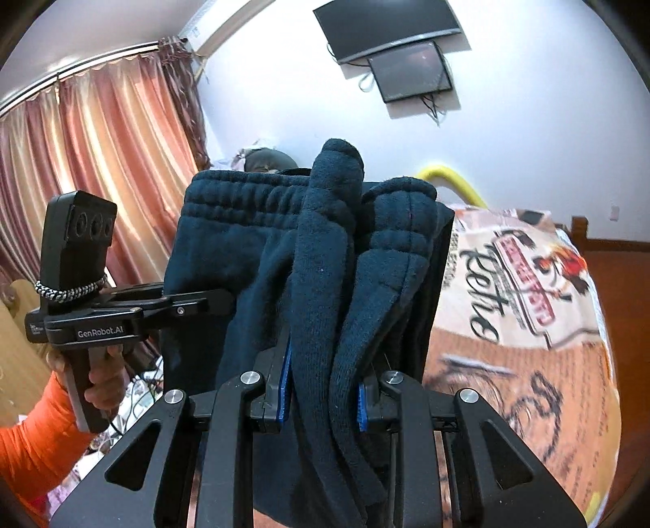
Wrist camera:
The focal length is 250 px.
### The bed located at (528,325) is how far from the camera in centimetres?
29.9 centimetres

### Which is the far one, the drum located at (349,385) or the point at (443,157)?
can't see any drum

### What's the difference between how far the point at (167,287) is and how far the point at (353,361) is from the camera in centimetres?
8.0 centimetres

